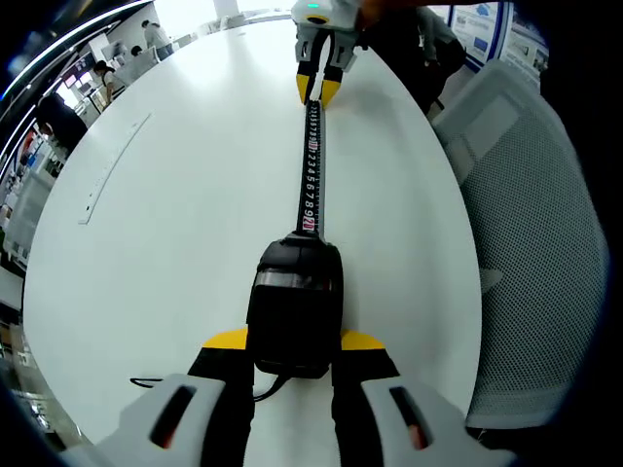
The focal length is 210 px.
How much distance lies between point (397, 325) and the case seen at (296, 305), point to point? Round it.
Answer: Straight line: 12 cm.
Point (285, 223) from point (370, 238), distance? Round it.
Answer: About 8 cm.
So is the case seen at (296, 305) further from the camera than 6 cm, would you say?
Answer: yes
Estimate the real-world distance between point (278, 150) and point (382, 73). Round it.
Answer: Just about 37 cm.
